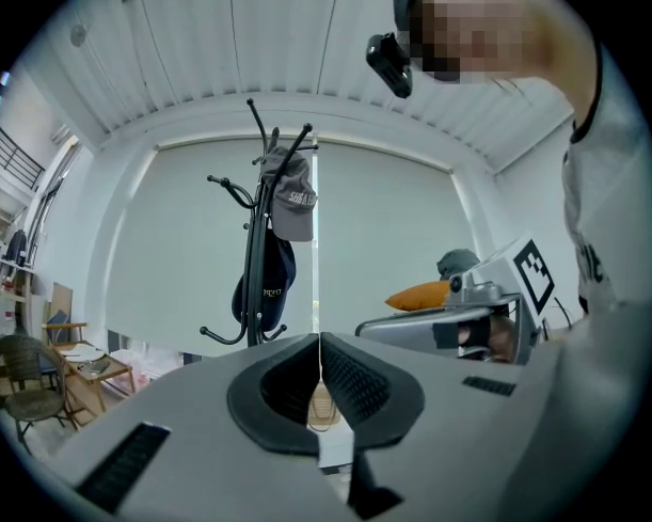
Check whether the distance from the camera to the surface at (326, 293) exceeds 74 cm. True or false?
true
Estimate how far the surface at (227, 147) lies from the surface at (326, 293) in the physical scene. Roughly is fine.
roughly 152 cm
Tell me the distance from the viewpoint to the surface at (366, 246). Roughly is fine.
roughly 114 cm
